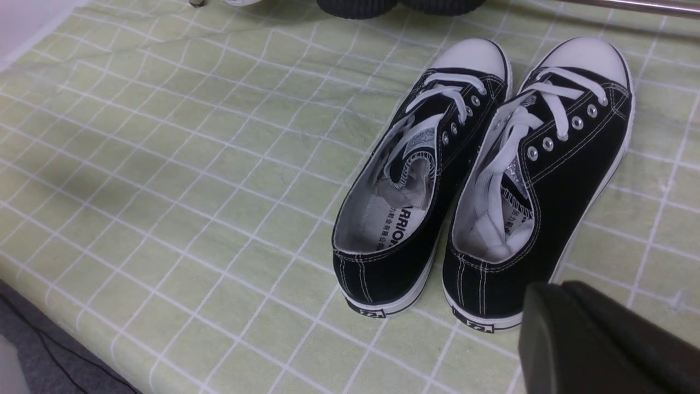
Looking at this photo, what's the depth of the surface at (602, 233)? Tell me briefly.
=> Seen from the camera, the surface at (602, 233) lies at a depth of 36.0 cm.
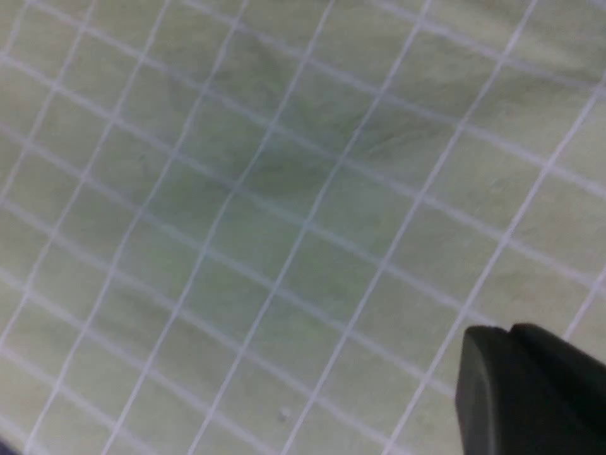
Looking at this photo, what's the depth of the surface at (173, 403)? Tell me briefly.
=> Seen from the camera, the surface at (173, 403) lies at a depth of 34.0 cm.
